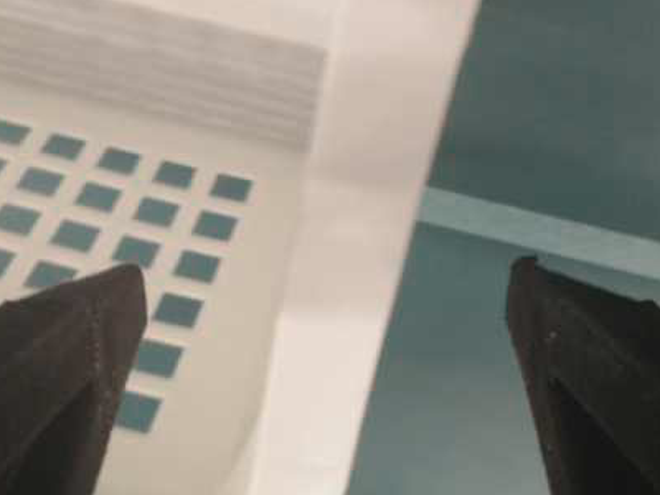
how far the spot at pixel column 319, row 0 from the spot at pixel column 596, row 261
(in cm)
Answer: 10.6 cm.
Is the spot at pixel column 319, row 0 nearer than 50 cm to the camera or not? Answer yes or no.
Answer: Yes.
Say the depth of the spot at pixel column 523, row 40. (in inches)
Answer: 10.6 in.
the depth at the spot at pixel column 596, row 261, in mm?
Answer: 302 mm.
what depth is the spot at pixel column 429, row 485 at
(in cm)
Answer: 36.6 cm.
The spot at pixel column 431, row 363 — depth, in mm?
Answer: 335 mm.
